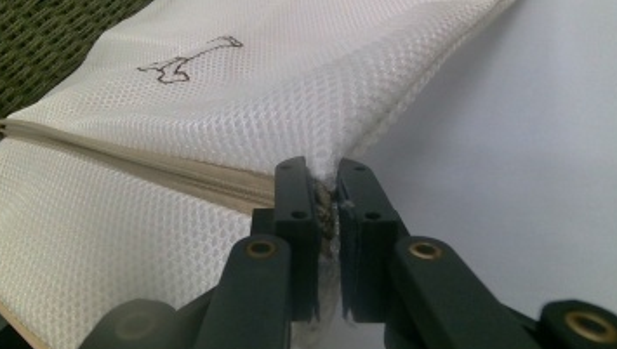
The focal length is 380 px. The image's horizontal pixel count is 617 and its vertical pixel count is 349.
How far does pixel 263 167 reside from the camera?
5.92 inches

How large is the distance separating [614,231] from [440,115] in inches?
3.76

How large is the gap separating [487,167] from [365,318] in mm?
141

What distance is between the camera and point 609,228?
0.167 meters

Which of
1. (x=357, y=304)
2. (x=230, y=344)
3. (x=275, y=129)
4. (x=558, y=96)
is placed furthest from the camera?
(x=558, y=96)

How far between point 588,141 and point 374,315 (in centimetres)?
17.1

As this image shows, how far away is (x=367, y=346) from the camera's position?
16.2cm

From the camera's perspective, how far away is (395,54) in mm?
167

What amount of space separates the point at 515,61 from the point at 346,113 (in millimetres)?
150

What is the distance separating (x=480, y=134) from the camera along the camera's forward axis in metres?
0.206

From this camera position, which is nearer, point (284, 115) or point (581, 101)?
point (284, 115)

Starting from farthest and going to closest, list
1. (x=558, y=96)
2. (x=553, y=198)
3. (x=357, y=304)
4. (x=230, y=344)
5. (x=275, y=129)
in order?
(x=558, y=96), (x=553, y=198), (x=275, y=129), (x=357, y=304), (x=230, y=344)

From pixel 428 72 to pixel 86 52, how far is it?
15.17 inches

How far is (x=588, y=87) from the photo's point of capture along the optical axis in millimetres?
209

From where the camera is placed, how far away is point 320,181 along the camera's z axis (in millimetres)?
116

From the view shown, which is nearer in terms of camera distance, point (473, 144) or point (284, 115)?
point (284, 115)

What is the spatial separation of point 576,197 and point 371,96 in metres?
0.109

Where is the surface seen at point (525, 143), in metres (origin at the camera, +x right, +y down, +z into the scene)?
(0.110, -0.016, 0.198)

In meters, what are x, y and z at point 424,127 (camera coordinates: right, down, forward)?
(0.066, -0.027, 0.219)

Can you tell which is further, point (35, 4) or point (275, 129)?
point (35, 4)

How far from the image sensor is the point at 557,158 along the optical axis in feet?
0.620

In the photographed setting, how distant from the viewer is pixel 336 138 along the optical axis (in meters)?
0.131

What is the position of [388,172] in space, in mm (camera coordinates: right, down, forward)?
(43, -1, 207)
